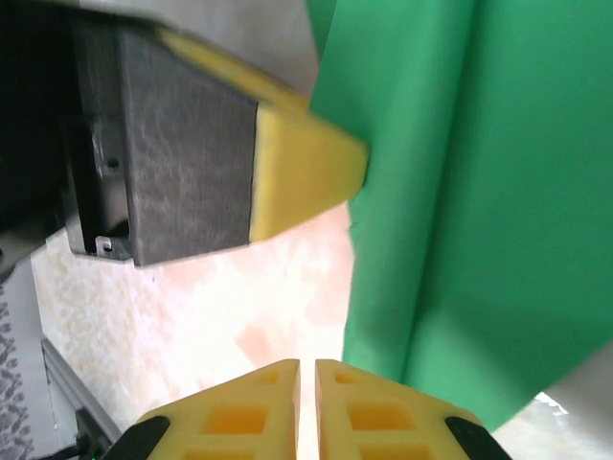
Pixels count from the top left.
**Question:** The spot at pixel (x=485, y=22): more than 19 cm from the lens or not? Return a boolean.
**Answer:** False

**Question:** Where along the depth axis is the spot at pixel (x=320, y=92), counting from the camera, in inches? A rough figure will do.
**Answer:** 5 in

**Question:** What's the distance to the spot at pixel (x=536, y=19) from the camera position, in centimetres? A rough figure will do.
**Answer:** 8 cm

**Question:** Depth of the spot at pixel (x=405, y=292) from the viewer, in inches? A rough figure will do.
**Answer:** 4 in

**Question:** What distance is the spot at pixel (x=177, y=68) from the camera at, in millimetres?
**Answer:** 73 mm

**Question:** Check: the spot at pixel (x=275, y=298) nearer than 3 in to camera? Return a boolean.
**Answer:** False

